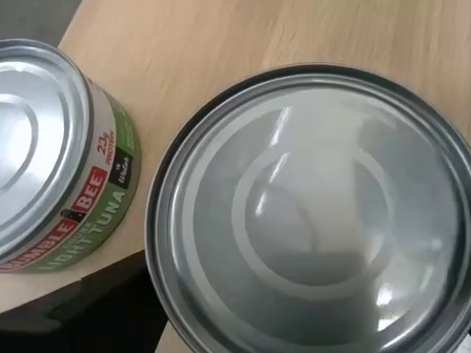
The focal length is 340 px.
claw tip to the silver-lidded green-label can at (15,167) distance: 4 inches
